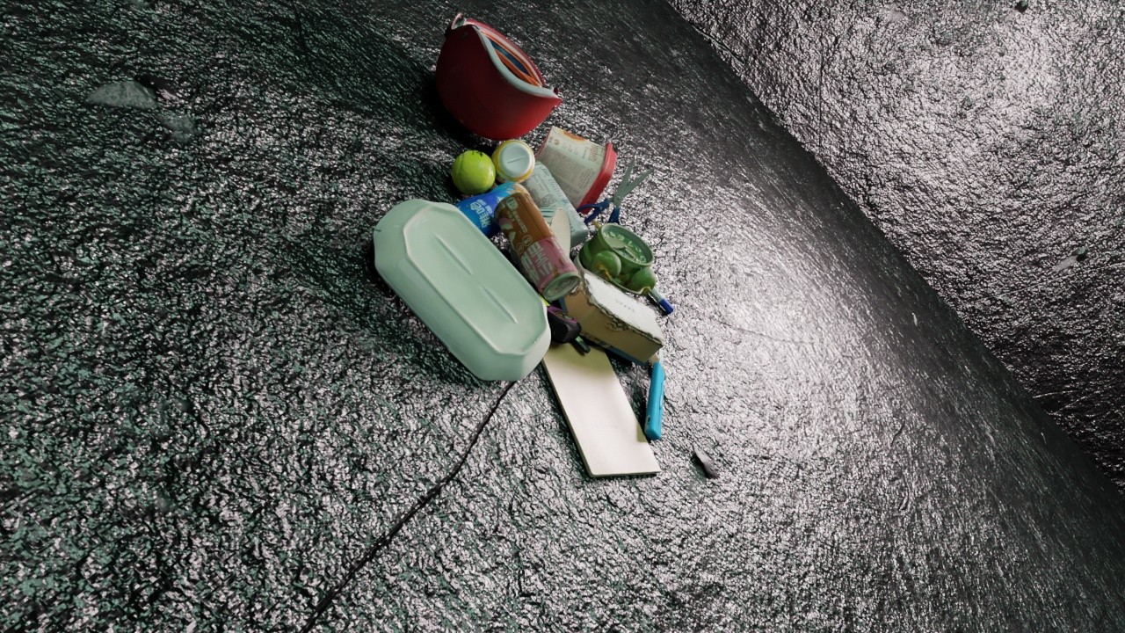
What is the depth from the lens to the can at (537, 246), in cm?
107.1
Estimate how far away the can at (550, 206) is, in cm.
129.8
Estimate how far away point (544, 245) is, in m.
1.133
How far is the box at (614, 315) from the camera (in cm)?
119.9
